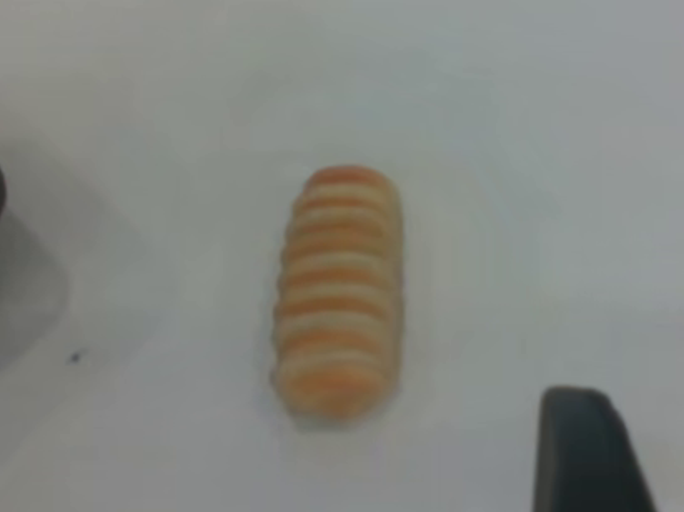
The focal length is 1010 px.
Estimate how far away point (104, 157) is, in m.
0.629
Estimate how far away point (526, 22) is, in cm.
66.8
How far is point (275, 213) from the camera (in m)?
0.585
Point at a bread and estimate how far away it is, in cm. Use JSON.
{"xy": [340, 311], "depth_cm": 48.7}
